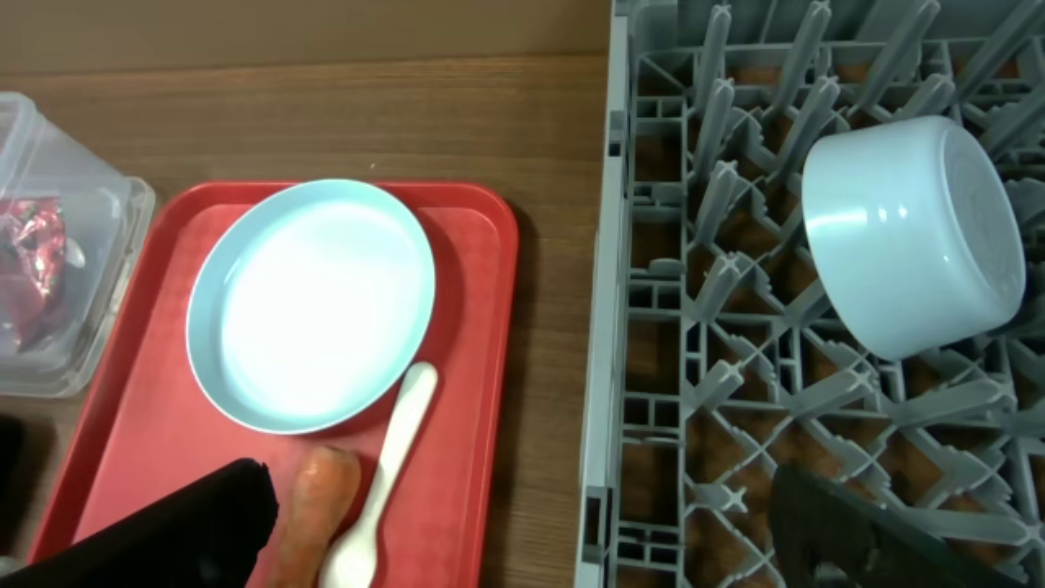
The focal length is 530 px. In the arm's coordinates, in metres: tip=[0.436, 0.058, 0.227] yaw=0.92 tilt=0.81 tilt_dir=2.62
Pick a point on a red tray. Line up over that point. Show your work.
Red tray: pixel (154, 440)
Where the gripper would land: (574, 495)
Offset right in the picture: about -0.293 m
Offset up in the picture: about 0.035 m
Picture right, in the arm's axes = (cos(yaw), sin(yaw)) = (cos(0.92), sin(0.92)) = (0.606, 0.796)
Picture up, in the arm's axes = (-sin(yaw), cos(yaw)) = (-0.796, 0.606)
Move = offset right * picture right + offset up * picture up = -0.293 * (0.606, 0.796) + 0.035 * (-0.796, 0.606) = (-0.205, -0.212) m
New position = tip + move = (0.436, 0.058) + (-0.205, -0.212) = (0.231, -0.154) m
Distance to move = sqrt((-0.205)^2 + (-0.212)^2) = 0.295 m
Lined up before moving (within 0.02 m)? 0.295 >= 0.02, so no
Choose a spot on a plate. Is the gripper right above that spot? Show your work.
Plate: pixel (314, 291)
Where the gripper would land: (574, 495)
Offset right in the picture: about -0.182 m
Offset up in the picture: about 0.137 m
Picture right, in the arm's axes = (cos(yaw), sin(yaw)) = (cos(0.92), sin(0.92)) = (0.606, 0.796)
Picture up, in the arm's axes = (-sin(yaw), cos(yaw)) = (-0.796, 0.606)
Move = offset right * picture right + offset up * picture up = -0.182 * (0.606, 0.796) + 0.137 * (-0.796, 0.606) = (-0.219, -0.062) m
New position = tip + move = (0.436, 0.058) + (-0.219, -0.062) = (0.217, -0.004) m
Distance to move = sqrt((-0.219)^2 + (-0.062)^2) = 0.228 m
Lined up (within 0.02 m)? 0.228 >= 0.02, so no
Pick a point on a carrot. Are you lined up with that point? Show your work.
Carrot: pixel (329, 476)
Where the gripper would land: (574, 495)
Offset right in the picture: about -0.138 m
Offset up in the picture: about 0.009 m
Picture right, in the arm's axes = (cos(yaw), sin(yaw)) = (cos(0.92), sin(0.92)) = (0.606, 0.796)
Picture up, in the arm's axes = (-sin(yaw), cos(yaw)) = (-0.796, 0.606)
Move = offset right * picture right + offset up * picture up = -0.138 * (0.606, 0.796) + 0.009 * (-0.796, 0.606) = (-0.091, -0.104) m
New position = tip + move = (0.436, 0.058) + (-0.091, -0.104) = (0.345, -0.046) m
Distance to move = sqrt((-0.091)^2 + (-0.104)^2) = 0.138 m
Lined up (within 0.02 m)? 0.138 >= 0.02, so no
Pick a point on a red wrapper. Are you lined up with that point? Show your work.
Red wrapper: pixel (30, 218)
Where the gripper would land: (574, 495)
Offset right in the picture: about -0.372 m
Offset up in the picture: about 0.180 m
Picture right, in the arm's axes = (cos(yaw), sin(yaw)) = (cos(0.92), sin(0.92)) = (0.606, 0.796)
Picture up, in the arm's axes = (-sin(yaw), cos(yaw)) = (-0.796, 0.606)
Move = offset right * picture right + offset up * picture up = -0.372 * (0.606, 0.796) + 0.180 * (-0.796, 0.606) = (-0.369, -0.187) m
New position = tip + move = (0.436, 0.058) + (-0.369, -0.187) = (0.067, -0.129) m
Distance to move = sqrt((-0.369)^2 + (-0.187)^2) = 0.414 m
Lined up (within 0.02 m)? 0.414 >= 0.02, so no
